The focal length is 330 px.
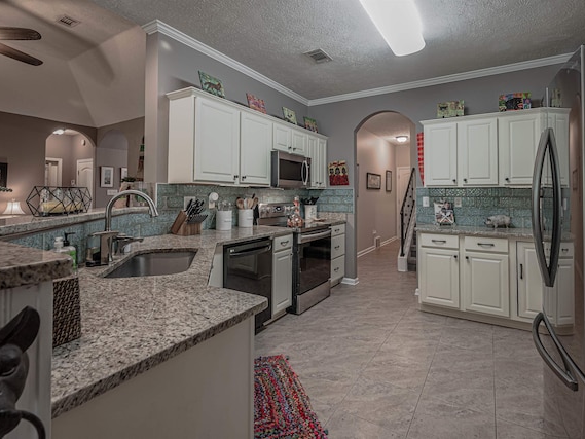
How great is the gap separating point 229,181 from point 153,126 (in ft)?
2.59

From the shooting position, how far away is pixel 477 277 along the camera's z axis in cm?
318

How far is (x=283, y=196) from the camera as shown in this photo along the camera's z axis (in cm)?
445

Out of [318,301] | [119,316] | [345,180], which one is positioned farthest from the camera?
[345,180]

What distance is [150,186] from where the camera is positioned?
2874 millimetres

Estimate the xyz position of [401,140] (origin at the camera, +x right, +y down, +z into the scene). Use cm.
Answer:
(268, -194, 800)

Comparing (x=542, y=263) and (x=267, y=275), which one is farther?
(x=267, y=275)

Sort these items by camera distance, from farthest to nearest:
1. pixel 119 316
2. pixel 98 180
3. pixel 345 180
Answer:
pixel 98 180
pixel 345 180
pixel 119 316

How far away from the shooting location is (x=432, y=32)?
9.48 ft

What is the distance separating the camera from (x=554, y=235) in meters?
1.37

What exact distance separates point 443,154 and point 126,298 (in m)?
3.45

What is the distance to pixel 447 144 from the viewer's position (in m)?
3.53

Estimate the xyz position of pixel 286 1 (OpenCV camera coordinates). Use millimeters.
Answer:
(-45, -1637, 2473)

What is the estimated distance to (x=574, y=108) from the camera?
1.22 meters

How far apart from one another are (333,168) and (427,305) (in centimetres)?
223

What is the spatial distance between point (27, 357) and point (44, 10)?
3654 mm

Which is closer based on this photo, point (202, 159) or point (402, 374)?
point (402, 374)

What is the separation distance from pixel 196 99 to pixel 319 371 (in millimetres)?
2342

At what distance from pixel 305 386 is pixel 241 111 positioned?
2464 millimetres

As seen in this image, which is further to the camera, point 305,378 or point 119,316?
point 305,378

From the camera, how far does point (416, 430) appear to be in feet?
5.61

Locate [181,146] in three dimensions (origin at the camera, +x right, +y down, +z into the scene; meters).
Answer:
(-0.94, -0.62, 2.82)

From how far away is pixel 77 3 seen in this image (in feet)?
9.02
